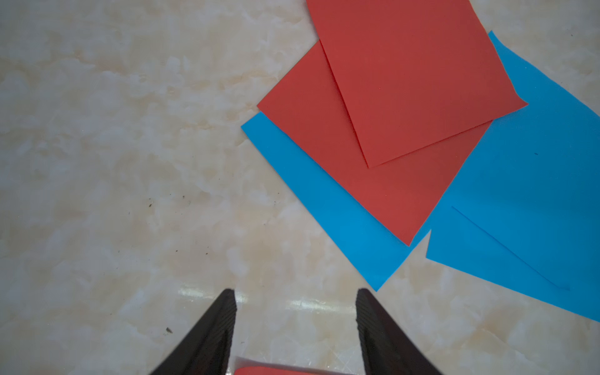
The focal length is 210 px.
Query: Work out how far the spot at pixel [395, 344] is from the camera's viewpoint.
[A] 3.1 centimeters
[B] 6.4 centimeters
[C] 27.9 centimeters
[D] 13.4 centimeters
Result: B
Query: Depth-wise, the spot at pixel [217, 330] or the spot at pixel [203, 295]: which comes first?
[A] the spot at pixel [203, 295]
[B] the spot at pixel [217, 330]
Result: B
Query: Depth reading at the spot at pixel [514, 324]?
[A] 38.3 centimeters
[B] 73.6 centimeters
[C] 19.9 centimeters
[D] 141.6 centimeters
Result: C
